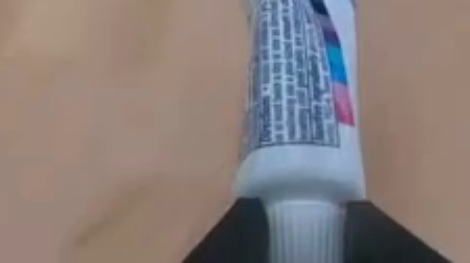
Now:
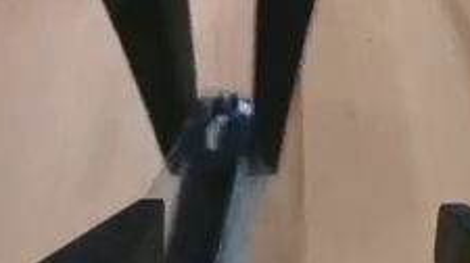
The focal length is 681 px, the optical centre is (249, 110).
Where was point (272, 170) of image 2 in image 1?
moved
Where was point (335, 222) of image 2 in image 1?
out of view
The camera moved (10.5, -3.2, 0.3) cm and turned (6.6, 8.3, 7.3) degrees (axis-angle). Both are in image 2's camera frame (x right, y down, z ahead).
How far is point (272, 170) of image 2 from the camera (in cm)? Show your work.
In image 1: it moved, so can't triangulate
Depth by eye ≈ 14.6 cm
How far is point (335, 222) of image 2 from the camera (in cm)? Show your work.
In image 1: out of view, so can't triangulate
Depth by eye ≈ 22.5 cm
